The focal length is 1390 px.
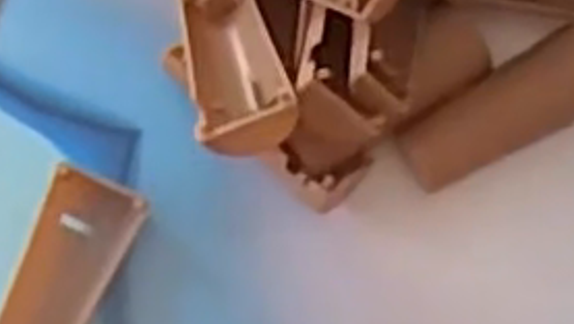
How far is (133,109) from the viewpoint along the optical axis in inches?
12.47

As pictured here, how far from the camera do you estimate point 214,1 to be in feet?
1.03

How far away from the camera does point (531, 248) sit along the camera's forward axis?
1.031 feet

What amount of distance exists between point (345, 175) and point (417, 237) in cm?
2.4

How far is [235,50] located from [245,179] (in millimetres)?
29

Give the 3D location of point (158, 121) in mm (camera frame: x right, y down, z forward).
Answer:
(-29, -9, 316)

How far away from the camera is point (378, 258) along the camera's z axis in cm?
31.2

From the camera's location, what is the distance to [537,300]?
31.3 cm

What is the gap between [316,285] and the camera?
0.31 meters

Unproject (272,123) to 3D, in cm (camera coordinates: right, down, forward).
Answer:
(-0.3, -0.8, 28.8)

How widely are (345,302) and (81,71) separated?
80 millimetres

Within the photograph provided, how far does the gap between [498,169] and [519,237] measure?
0.053 ft

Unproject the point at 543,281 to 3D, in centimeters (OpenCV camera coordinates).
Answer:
(5.8, 2.7, 31.3)

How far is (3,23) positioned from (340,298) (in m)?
0.10

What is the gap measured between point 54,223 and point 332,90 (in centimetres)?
6.8

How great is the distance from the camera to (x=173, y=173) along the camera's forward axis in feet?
1.02

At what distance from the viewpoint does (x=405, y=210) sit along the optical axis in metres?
0.31

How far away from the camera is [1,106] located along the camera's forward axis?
12.52 inches
